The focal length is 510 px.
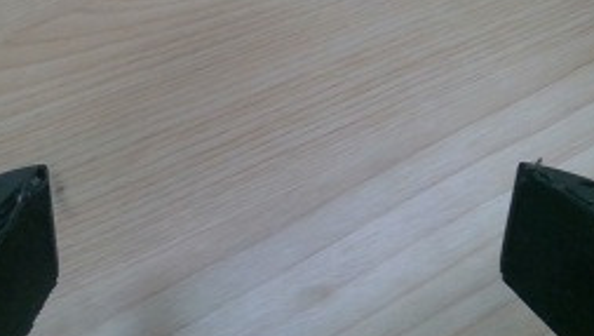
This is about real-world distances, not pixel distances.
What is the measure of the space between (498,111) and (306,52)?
0.060 m

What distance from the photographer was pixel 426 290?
0.446ft

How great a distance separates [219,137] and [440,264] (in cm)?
7.0

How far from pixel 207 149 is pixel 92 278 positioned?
4.9 centimetres

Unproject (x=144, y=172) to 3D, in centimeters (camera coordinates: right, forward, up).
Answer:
(-4.5, 14.6, -0.1)

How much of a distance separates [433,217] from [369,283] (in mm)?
26

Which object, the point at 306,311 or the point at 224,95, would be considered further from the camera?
the point at 224,95

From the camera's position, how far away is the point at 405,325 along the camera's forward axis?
0.132 meters

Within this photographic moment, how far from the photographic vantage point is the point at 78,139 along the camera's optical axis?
150mm

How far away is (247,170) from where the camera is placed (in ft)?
0.485

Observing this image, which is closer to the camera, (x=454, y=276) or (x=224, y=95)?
(x=454, y=276)

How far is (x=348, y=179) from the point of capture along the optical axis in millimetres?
148

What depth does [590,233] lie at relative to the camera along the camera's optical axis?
0.080 m

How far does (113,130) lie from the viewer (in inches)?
5.98

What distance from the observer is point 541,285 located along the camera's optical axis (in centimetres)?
9.0

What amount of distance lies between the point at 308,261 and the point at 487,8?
4.10 inches

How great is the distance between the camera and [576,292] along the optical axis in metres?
0.084

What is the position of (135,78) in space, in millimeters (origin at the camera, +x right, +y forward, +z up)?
(-53, 160, 29)

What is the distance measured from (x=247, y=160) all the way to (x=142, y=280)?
0.045 metres

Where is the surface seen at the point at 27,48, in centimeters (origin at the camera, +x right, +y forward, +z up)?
(-9.3, 16.4, 4.1)

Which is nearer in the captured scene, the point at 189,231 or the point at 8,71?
the point at 189,231
